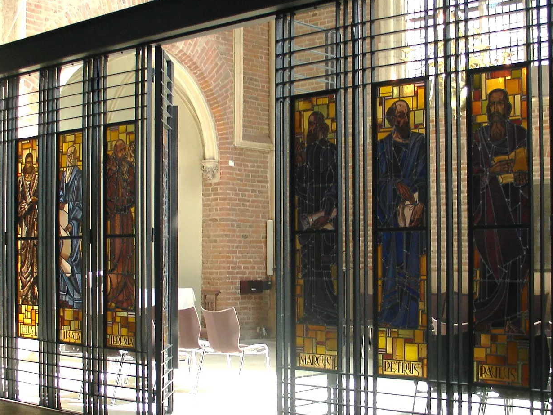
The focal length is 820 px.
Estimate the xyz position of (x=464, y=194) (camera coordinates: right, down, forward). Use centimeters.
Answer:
(233, -16, 1012)

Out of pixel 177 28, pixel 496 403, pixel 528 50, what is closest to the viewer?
pixel 528 50

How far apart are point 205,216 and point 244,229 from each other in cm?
70

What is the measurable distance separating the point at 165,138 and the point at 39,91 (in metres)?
1.44

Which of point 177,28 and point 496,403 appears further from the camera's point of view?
point 177,28

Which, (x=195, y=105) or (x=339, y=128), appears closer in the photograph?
(x=339, y=128)

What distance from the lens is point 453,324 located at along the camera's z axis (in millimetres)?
4499

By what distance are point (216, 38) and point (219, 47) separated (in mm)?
159

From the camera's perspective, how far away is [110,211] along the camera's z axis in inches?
265

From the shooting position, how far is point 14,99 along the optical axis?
780cm

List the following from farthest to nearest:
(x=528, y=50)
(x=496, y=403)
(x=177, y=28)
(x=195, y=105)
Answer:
(x=195, y=105), (x=177, y=28), (x=496, y=403), (x=528, y=50)

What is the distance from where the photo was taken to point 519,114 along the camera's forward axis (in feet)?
14.4

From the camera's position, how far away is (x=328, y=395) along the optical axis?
18.6 ft

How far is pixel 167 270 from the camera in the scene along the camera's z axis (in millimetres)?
6677

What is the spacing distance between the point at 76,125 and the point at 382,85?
888 centimetres

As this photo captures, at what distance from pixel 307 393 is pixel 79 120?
261 inches

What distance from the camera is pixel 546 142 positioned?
927 cm

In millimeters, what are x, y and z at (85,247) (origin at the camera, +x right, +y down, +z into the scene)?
(-1577, 334, 6869)

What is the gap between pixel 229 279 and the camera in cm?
1368

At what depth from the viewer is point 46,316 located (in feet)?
23.5

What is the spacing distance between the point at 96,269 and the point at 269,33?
343 inches

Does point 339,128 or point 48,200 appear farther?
point 48,200

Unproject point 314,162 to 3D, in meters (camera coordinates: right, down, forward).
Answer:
(0.25, -0.29, 5.35)
